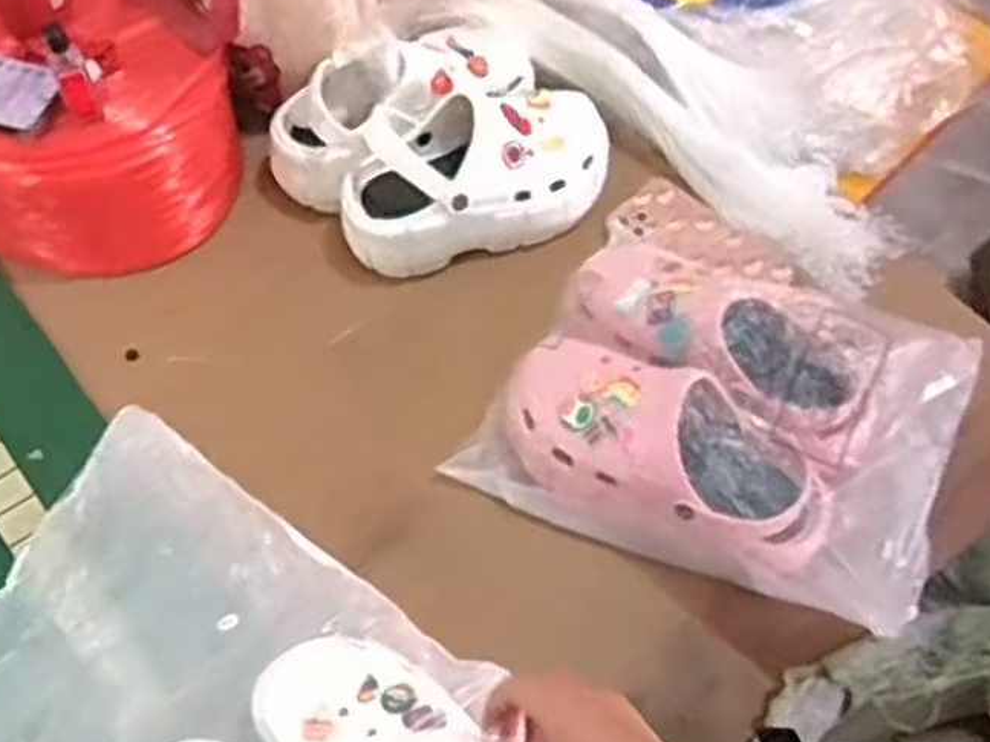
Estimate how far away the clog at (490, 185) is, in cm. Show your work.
Opposite edges: (338, 214), (610, 137)
Physical size ≈ 24.8 cm
Apparent size = √((610 − 338)² + (214 − 137)²) = 283 px
Focal length ≈ 1040 px
Depth = focal length × physical size ÷ apparent size = 1040 × 24.8 ÷ 283 = 91.1 cm
